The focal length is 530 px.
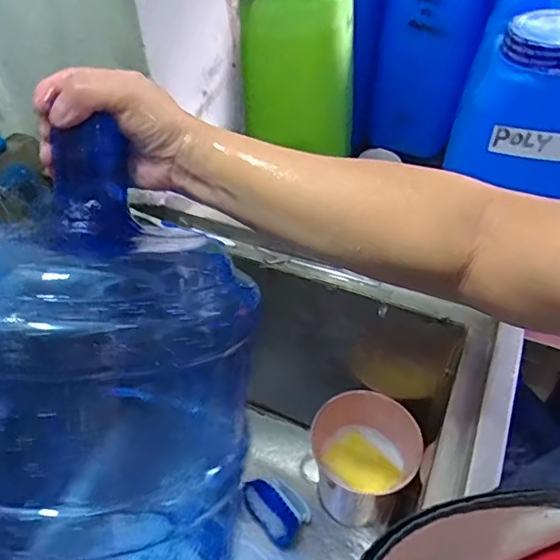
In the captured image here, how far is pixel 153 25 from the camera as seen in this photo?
62.6 centimetres

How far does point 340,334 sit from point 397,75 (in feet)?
1.677

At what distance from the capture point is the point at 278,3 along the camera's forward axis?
2.772 feet

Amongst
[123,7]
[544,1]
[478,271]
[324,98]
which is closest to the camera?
[478,271]

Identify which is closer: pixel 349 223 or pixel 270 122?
pixel 349 223

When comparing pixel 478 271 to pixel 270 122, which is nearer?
pixel 478 271

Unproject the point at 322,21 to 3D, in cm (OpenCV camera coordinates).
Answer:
(6.5, -40.6, 84.6)

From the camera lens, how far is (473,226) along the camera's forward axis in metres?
0.336

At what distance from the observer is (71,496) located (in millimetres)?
500

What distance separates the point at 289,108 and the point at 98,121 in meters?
0.654

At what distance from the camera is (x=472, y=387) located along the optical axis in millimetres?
534

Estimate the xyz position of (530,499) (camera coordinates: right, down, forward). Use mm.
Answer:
(102, 90, 220)

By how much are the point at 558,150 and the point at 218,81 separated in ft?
1.556

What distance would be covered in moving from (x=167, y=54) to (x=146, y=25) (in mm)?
58

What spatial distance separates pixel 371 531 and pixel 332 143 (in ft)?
2.198

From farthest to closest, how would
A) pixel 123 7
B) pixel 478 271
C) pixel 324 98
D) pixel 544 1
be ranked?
1. pixel 324 98
2. pixel 544 1
3. pixel 123 7
4. pixel 478 271

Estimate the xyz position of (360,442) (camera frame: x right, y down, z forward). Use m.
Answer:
(0.118, 0.241, 0.787)

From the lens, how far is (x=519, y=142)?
27.19 inches

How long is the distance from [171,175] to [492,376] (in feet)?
1.165

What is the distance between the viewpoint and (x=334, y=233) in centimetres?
36.4

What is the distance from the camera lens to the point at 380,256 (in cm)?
35.8

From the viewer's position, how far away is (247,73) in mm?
943

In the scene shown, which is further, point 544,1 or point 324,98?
point 324,98
